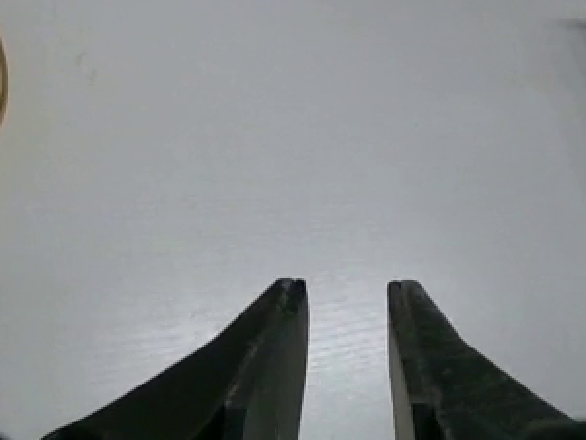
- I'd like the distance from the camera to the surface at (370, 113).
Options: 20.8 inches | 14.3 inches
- 20.8 inches
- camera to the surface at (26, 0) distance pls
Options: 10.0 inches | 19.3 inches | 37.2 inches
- 19.3 inches
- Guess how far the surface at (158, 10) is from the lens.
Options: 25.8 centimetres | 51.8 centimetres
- 51.8 centimetres
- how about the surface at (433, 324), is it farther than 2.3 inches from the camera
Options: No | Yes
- Yes
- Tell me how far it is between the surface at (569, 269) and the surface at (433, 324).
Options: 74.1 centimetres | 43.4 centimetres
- 43.4 centimetres
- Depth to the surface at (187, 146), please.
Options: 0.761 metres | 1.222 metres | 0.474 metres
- 0.474 metres
